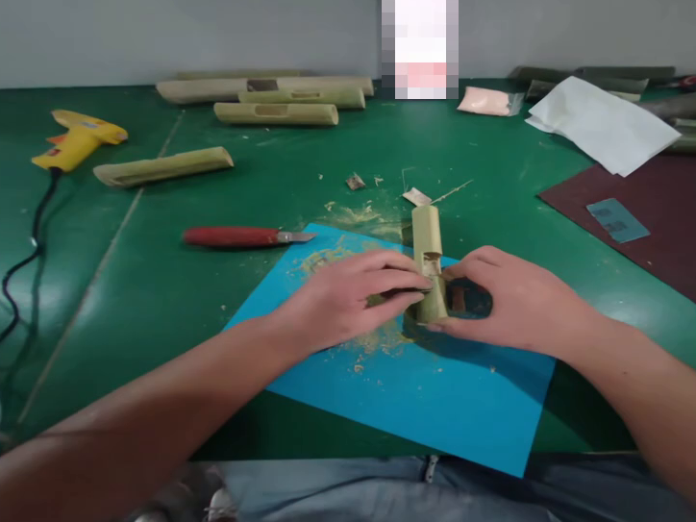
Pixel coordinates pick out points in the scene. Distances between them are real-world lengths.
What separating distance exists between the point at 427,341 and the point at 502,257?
12.2 centimetres

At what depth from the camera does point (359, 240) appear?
13.37 inches

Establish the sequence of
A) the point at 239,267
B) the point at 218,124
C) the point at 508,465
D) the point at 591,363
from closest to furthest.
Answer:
1. the point at 591,363
2. the point at 508,465
3. the point at 239,267
4. the point at 218,124

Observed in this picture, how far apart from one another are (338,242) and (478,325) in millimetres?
191

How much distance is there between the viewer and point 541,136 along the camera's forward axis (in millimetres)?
362

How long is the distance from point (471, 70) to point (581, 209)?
32.9cm

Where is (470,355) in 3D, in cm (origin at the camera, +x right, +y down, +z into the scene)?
(10.7, 11.2, 24.8)

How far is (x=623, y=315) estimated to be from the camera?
0.23 metres

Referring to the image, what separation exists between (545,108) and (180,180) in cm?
47.9

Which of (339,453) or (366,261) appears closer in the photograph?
(366,261)

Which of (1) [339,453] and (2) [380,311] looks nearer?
(2) [380,311]

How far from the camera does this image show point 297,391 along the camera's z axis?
27.2 centimetres

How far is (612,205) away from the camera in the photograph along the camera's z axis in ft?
0.94

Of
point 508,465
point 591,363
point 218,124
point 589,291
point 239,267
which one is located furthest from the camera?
point 218,124

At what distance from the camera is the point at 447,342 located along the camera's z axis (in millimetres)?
259

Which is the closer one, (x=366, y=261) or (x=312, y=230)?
(x=366, y=261)

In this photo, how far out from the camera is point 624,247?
0.26 m

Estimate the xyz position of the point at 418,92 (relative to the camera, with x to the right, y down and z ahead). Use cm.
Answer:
(11.5, -35.4, 49.5)

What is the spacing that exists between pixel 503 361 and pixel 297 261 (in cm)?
24.1

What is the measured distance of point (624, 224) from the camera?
0.27 meters

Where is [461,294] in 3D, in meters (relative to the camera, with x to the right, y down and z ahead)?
(0.108, 0.043, 0.274)

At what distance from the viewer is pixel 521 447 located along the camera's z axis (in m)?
0.20

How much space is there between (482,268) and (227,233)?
26.1 cm
